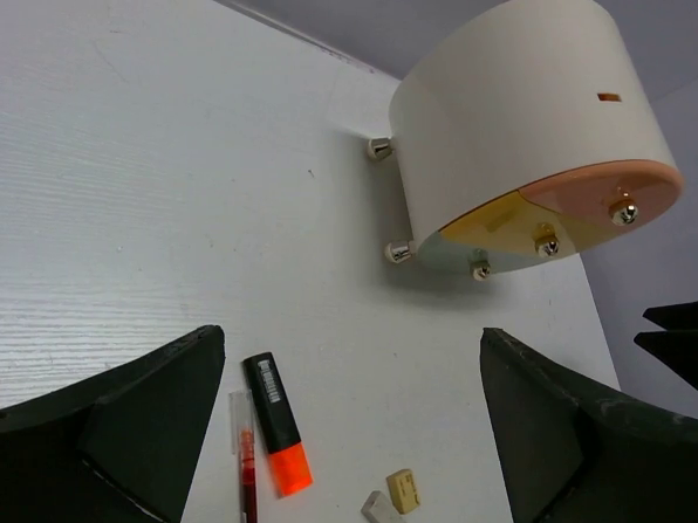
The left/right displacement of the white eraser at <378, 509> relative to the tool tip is 16 millimeters right.
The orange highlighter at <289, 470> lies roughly 226 millimeters from the fingertips.
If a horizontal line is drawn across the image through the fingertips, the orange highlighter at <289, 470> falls below it.
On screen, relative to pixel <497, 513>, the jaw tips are higher.
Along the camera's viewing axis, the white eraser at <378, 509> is 380 millimeters out.
